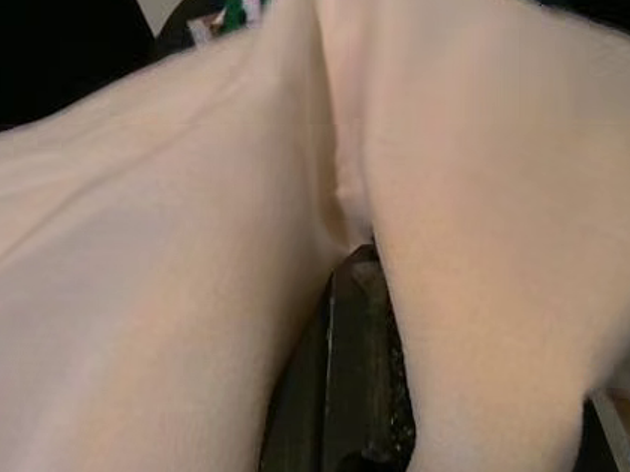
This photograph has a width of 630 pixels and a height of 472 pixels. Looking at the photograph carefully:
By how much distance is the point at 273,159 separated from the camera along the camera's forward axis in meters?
0.09

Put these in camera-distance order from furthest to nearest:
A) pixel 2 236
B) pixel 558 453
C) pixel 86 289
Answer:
1. pixel 2 236
2. pixel 86 289
3. pixel 558 453

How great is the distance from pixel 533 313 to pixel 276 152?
46 millimetres

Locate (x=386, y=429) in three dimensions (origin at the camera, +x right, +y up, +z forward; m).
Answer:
(0.007, -0.019, 0.063)

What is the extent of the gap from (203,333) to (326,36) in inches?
2.55

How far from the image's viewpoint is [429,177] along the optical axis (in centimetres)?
7.7

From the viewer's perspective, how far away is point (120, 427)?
0.216ft

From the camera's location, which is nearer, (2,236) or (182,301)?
(182,301)

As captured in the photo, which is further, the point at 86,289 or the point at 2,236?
the point at 2,236

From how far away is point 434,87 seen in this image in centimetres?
9.1

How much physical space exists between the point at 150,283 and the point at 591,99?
0.07m

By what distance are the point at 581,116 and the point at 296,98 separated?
45 mm

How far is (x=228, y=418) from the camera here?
0.07m

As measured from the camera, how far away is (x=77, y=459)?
0.07 meters

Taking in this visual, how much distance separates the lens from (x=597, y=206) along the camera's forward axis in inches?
2.94

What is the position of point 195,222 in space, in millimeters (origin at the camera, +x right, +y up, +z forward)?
(-15, 2, 80)

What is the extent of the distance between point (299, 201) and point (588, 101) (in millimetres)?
47

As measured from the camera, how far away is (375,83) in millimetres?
96

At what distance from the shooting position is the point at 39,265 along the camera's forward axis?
8.7cm

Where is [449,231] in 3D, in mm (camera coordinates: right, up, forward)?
(16, 1, 71)

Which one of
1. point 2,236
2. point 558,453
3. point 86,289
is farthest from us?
point 2,236

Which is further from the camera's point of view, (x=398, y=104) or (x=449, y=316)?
(x=398, y=104)
